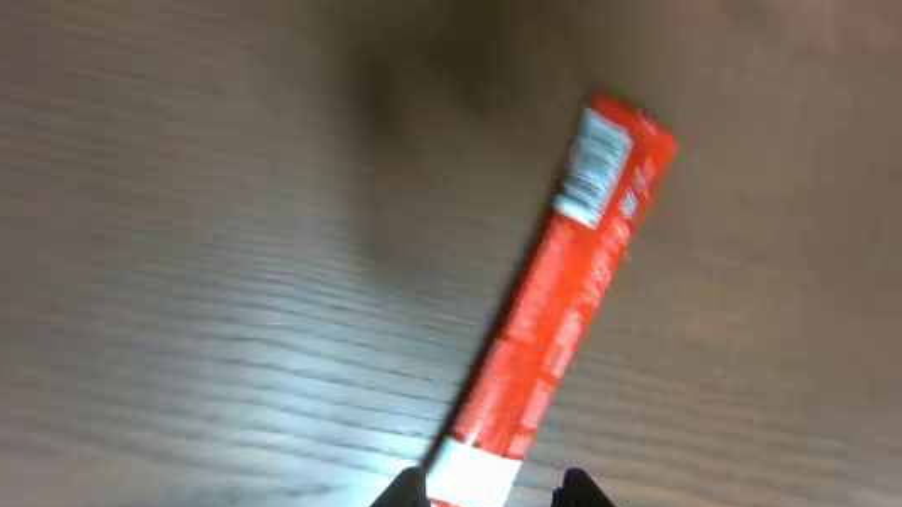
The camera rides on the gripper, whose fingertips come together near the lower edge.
**Question:** From the wrist cam's point of view, where is the red packet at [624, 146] relative to the gripper's aim, horizontally and vertically in centimetres? Tell me briefly.
**Answer:** About 4.6 centimeters to the right and 4.0 centimeters up.

**Question:** From the fingertips, how far forward (along the gripper axis) is the red packet in centimetres? Tell me briefly.
**Answer:** It's 11.5 centimeters.

